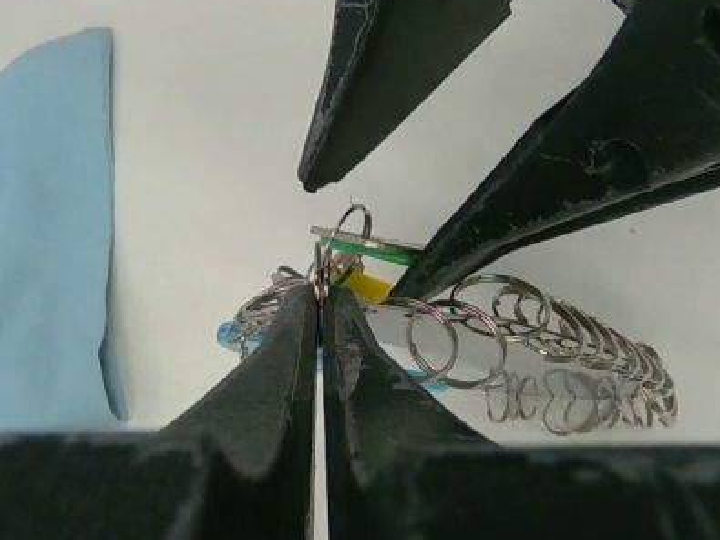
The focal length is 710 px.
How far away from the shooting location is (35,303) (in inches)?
16.13

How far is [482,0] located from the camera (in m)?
0.143

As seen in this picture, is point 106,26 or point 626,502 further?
point 106,26

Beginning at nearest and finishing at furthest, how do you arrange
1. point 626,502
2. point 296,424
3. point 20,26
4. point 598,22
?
1. point 626,502
2. point 296,424
3. point 598,22
4. point 20,26

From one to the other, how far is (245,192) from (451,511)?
0.376m

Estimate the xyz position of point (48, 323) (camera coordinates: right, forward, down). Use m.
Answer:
(-0.180, 0.406, 0.031)

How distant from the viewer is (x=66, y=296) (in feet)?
1.355

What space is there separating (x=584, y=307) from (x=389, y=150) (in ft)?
0.407

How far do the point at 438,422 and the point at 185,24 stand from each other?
1.380ft

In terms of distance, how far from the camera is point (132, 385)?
1.331ft

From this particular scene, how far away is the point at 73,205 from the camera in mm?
434

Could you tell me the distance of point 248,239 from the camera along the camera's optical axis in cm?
39.1

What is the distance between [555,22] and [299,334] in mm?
280

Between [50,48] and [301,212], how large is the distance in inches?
9.28

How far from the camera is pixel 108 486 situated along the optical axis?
0.108 ft

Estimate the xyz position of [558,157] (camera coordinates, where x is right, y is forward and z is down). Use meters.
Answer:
(0.030, 0.108, -0.017)

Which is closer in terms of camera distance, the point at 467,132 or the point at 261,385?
the point at 261,385

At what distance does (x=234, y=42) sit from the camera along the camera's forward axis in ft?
1.390

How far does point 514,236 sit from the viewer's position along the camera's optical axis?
0.126m

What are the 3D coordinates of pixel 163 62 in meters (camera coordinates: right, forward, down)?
(-0.127, 0.446, -0.134)

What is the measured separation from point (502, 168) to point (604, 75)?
3.3 cm

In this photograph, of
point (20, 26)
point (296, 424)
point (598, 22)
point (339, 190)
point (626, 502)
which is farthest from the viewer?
point (20, 26)
